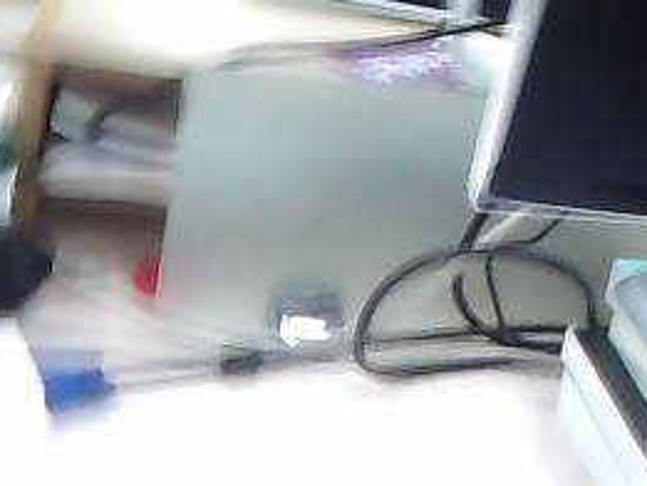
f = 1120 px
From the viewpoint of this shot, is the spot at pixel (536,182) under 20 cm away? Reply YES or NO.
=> NO
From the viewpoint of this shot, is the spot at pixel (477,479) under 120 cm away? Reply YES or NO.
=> YES
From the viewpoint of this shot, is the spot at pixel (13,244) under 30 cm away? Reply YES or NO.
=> NO
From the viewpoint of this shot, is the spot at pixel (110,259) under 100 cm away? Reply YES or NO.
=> YES
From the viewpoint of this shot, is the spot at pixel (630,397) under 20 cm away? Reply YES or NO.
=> NO
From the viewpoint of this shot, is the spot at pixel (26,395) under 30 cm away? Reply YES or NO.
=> NO
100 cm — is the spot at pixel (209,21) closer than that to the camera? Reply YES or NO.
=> YES
